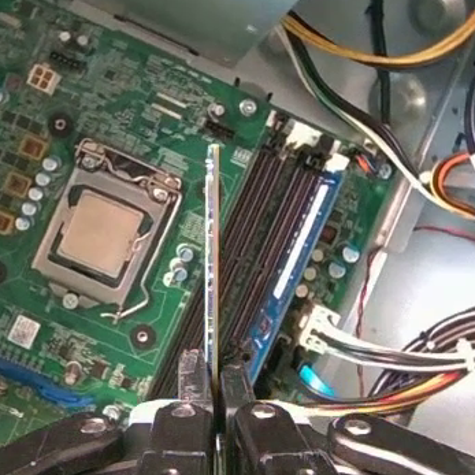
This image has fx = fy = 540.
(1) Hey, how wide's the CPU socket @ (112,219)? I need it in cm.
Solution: 5.0cm.
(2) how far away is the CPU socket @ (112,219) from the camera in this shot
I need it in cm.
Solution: 24.8cm.
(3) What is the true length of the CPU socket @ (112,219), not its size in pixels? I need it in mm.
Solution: 70mm.
